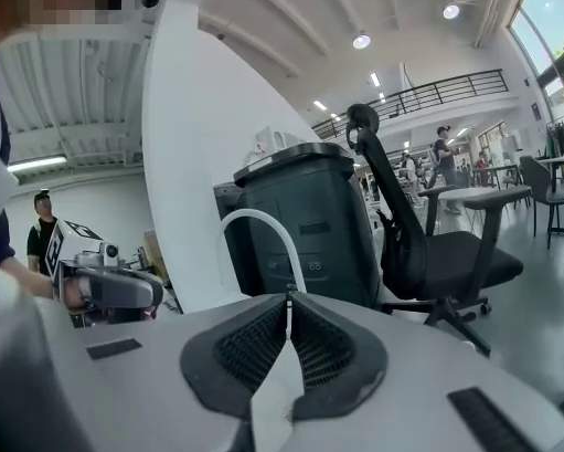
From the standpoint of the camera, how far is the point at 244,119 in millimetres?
1945

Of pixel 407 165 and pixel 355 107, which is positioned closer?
pixel 355 107

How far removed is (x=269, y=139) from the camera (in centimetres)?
206.9

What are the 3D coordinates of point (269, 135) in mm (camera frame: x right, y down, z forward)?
(-173, -1212, 2051)

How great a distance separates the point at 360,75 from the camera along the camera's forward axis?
3623 millimetres

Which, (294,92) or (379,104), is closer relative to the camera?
(379,104)

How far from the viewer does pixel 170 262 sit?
1.853 ft

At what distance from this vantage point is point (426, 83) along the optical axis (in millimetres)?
2769

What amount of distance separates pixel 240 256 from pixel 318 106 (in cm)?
614.9

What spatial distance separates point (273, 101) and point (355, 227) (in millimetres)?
2901

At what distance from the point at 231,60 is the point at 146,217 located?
10.711 feet

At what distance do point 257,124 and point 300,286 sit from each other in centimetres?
242.1

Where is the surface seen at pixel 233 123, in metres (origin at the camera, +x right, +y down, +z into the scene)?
(-0.610, -1.246, 1.793)

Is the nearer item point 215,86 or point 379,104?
point 215,86

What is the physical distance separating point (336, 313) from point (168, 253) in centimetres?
65.9

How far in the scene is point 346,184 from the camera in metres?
0.64

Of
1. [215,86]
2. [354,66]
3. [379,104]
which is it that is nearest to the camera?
[215,86]

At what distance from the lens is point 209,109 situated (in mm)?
1511

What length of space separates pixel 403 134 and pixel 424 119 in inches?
32.48

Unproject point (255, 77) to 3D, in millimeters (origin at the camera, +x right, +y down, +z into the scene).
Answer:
(-484, -2487, 2205)

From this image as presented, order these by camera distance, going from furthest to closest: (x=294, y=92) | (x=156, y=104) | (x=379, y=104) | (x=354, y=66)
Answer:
(x=294, y=92) → (x=379, y=104) → (x=354, y=66) → (x=156, y=104)

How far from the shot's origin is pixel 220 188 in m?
1.08

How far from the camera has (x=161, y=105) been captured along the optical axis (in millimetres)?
507
